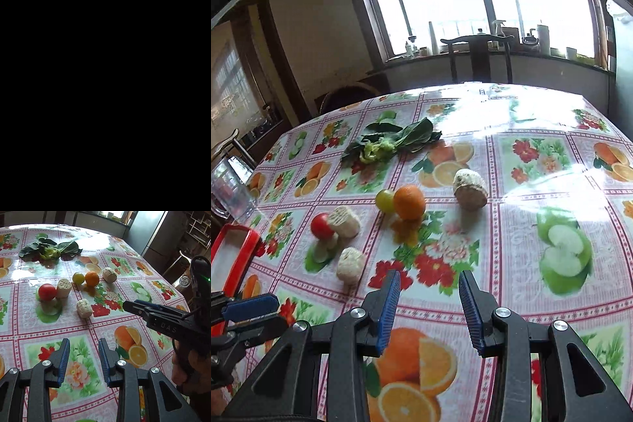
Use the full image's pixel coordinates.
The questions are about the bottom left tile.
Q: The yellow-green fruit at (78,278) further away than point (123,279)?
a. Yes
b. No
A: b
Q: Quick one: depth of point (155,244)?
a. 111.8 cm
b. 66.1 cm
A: a
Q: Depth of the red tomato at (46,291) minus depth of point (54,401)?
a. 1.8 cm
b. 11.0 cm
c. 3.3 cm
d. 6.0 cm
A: d
